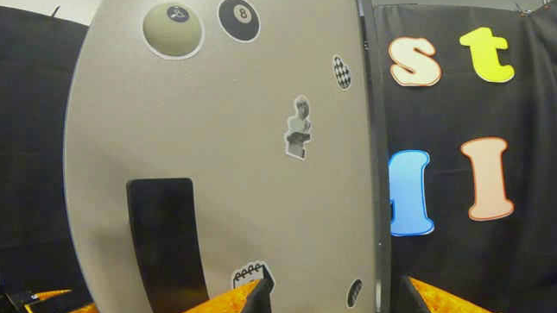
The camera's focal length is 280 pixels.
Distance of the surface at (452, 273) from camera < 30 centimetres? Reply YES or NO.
NO.
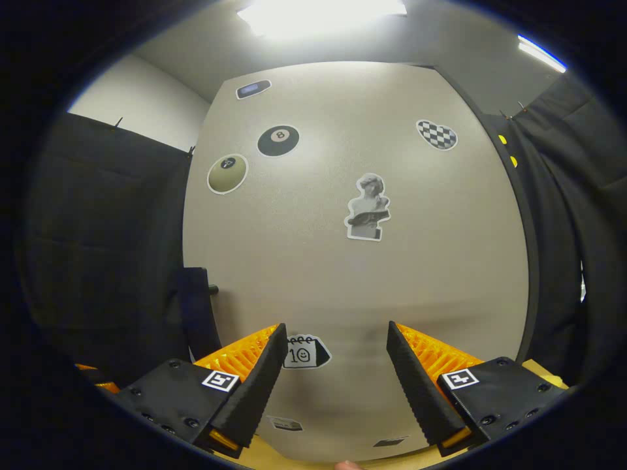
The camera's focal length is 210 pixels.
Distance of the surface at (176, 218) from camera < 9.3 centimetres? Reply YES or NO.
NO.
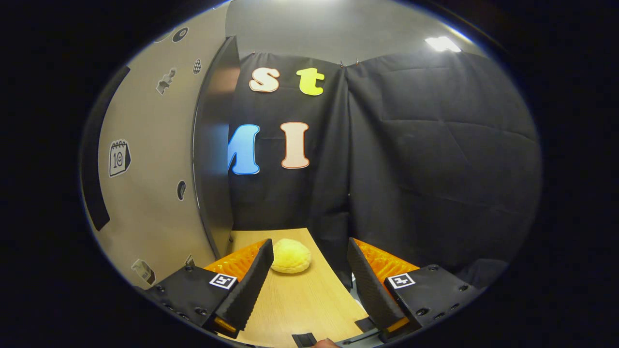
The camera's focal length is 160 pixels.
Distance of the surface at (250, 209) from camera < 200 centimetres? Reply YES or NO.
YES.
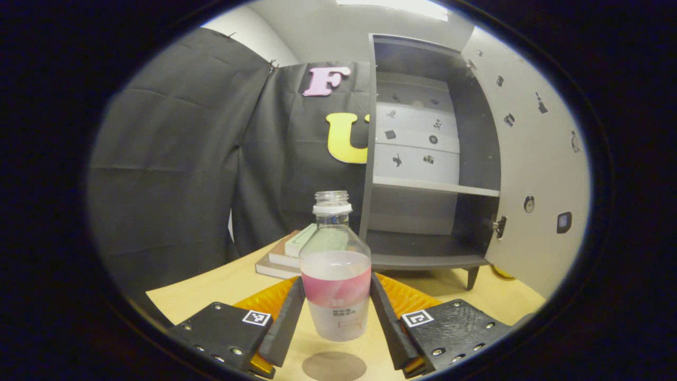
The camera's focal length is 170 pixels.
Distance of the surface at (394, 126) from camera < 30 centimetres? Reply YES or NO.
NO.
